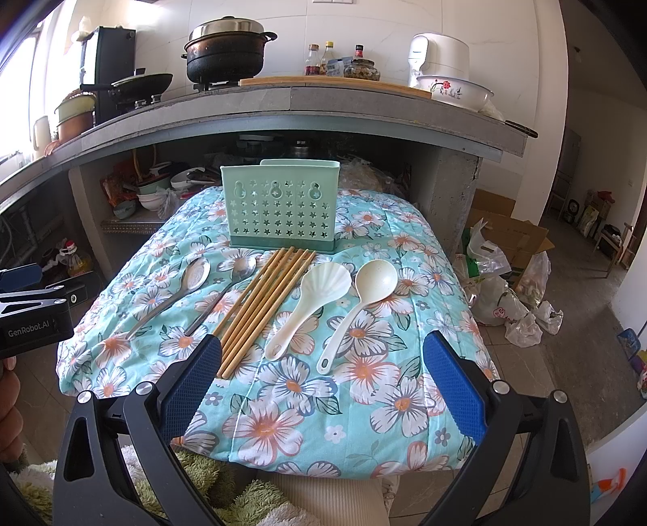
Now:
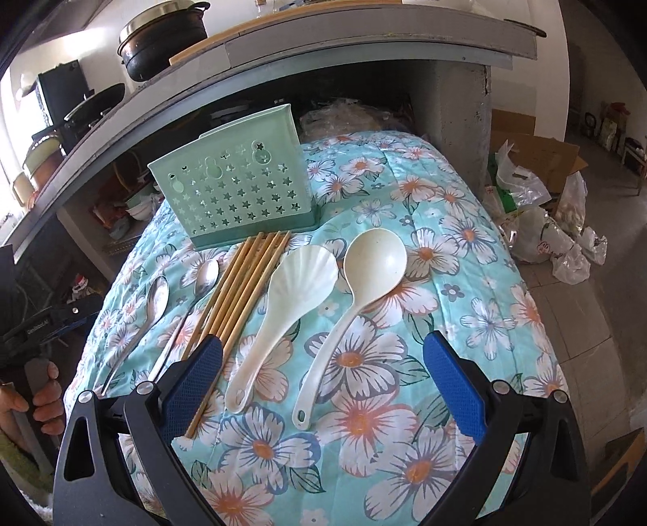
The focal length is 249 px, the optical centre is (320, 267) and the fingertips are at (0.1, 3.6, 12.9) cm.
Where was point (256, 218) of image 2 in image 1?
[292, 235]
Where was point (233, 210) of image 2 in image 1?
[277, 224]
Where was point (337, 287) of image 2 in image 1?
[350, 291]
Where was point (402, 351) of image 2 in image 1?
[391, 332]
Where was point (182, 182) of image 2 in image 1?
[246, 191]
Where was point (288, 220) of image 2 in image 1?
[315, 243]
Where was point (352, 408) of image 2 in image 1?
[358, 362]
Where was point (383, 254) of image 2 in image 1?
[382, 277]
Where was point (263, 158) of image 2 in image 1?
[315, 195]
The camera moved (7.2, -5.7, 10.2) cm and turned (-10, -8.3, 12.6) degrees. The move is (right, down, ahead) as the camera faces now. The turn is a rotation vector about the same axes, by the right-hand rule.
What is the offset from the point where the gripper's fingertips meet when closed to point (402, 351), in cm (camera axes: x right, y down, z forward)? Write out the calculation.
Same point in image 1: (391, 332)
Lens distortion: small
With the camera's turn undone = (391, 332) rotated by (10, 8.3, -12.6) degrees = (438, 268)
Shift in y = 268 − 351 = -83 px
Pixels from centre = 268 − 267 = 1 px
Depth = (focal length × move down − pixels from centre × move ahead) ÷ shift = (249 × (-5.7) − 1 × 10.2) ÷ (-83) = (-1419.3 − 10.2) ÷ (-83) = -1429.5 ÷ (-83) = 17.2 cm
Right of the camera ≈ 6.2 cm
Down from the camera ≈ 6.3 cm
From the fingertips = (right, down, depth) − fingertips = (6.2, 6.3, 17.2) − (0.1, 3.6, 12.9) = (6.1, 2.7, 4.3) cm
Between the fingers? no
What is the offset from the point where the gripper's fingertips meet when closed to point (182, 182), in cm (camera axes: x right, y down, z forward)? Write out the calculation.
Same point in image 1: (246, 191)
Lens distortion: too large to triangulate
Estimated depth ≈ 25.7 cm
Right of the camera ≈ -16.8 cm
Down from the camera ≈ -10.3 cm
From the fingertips = (right, down, depth) − fingertips = (-16.8, -10.3, 25.7) − (0.1, 3.6, 12.9) = (-16.9, -13.9, 12.8) cm
Between the fingers? no
